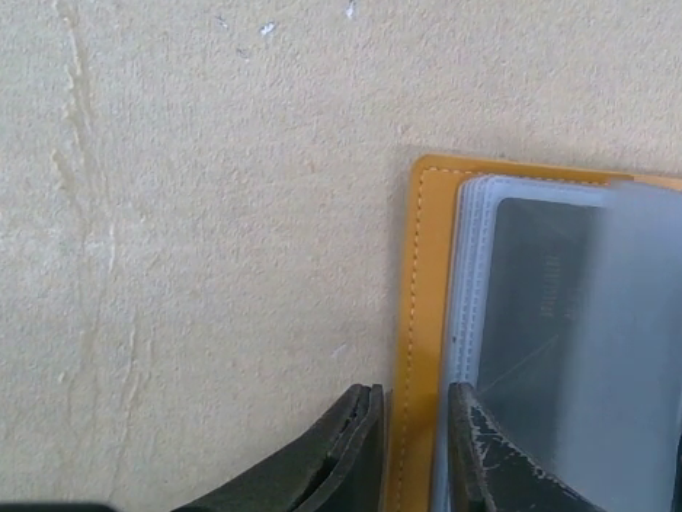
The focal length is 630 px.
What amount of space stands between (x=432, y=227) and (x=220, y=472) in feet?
0.255

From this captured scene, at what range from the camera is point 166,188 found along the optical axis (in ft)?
0.498

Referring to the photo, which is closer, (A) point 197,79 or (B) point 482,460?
(B) point 482,460

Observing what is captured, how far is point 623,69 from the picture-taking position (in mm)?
158

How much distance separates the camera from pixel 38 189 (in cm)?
15.0

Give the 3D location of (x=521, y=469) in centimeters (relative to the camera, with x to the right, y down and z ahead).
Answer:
(2.6, 3.1, 8.6)

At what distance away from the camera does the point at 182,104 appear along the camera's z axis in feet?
0.498

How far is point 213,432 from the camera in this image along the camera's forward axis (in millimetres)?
153

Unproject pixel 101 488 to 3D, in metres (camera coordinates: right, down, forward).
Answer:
(-0.055, 0.054, 0.152)

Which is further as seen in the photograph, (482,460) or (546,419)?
(546,419)

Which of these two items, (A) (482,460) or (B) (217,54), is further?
(B) (217,54)

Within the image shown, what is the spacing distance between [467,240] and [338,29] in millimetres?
59

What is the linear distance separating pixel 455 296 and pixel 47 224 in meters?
0.093

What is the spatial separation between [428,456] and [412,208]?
0.200 ft

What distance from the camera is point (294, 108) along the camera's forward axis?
6.03 inches

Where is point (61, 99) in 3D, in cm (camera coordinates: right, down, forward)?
(-6.0, -3.4, 15.0)

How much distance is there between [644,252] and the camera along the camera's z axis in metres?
0.140

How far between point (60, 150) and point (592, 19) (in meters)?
0.132

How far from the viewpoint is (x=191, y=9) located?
0.151 m

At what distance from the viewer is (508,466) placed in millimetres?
87

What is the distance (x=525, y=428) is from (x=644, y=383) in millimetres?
31
